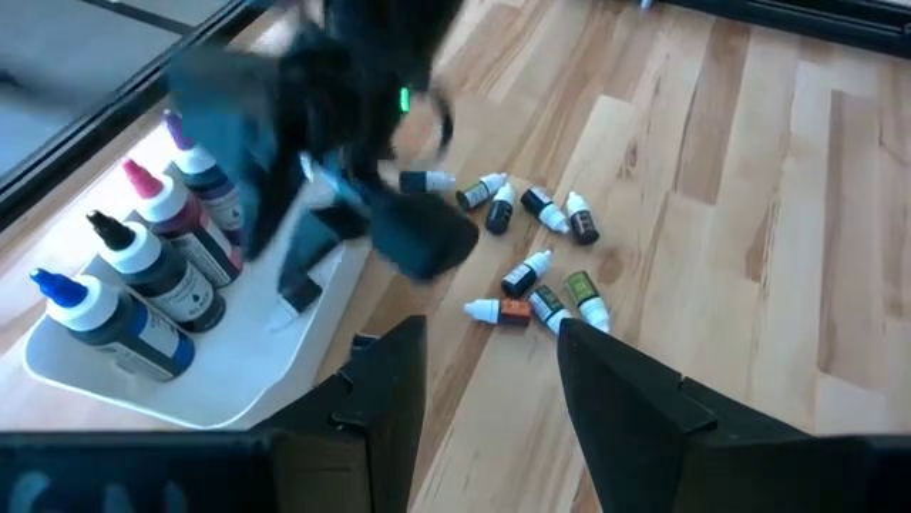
Input: The white cap near <131, 261>: nearer than 30 cm to the end effector's fingertips? Yes or no?
Output: yes
Input: Q: how far are the fingertips from the dark food coloring bottle near <157, 271>?
Output: 25.1 cm
